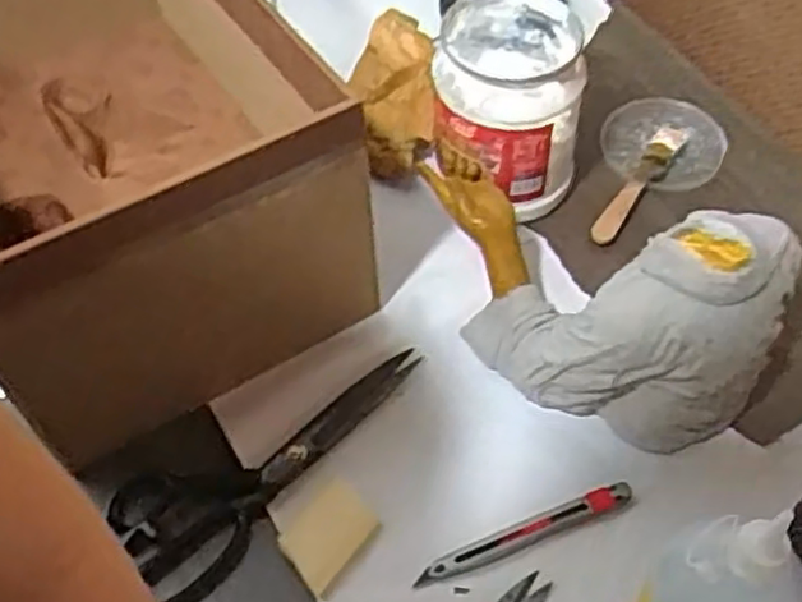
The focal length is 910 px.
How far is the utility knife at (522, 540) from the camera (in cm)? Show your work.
Edge pixels: (415, 581), (631, 489)
True size across the view ≈ 15.0 cm
Apparent size = sqrt((631 - 415)^2 + (581 - 489)^2) = 235 px
Depth = focal length * true size / apparent size = 910 * 15.0 / 235 = 58.1 cm
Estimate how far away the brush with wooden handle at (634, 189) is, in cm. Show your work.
Edge pixels: (676, 128), (597, 245)
True size across the view ≈ 11.8 cm
Apparent size = sqrt((676 - 597)^2 + (245 - 128)^2) = 141 px
Depth = focal length * true size / apparent size = 910 * 11.8 / 141 = 76.2 cm
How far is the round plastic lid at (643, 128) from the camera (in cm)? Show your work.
Edge pixels: (599, 144), (728, 144)
True size across the view ≈ 11.2 cm
Apparent size = 728 - 599 = 129 px
Depth = focal length * true size / apparent size = 910 * 11.2 / 129 = 79.0 cm
